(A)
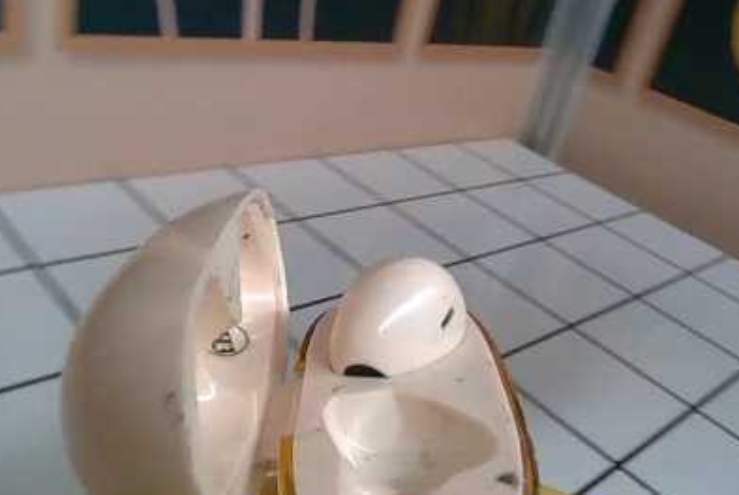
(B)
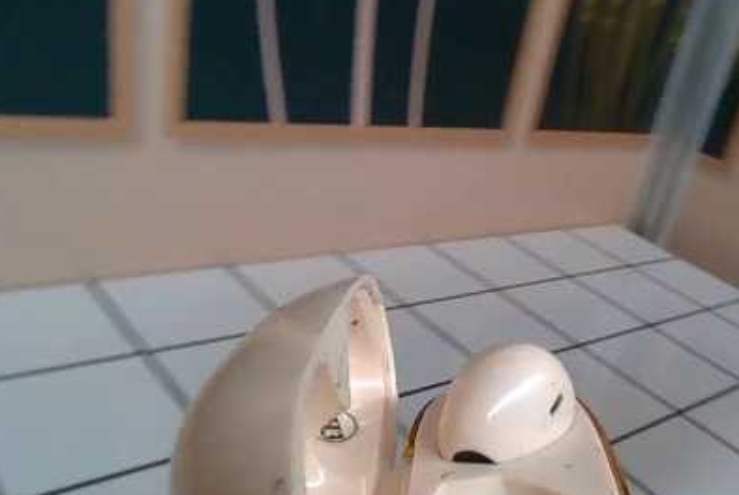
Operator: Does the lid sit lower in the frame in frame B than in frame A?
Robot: yes
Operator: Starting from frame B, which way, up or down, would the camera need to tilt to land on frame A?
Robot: down
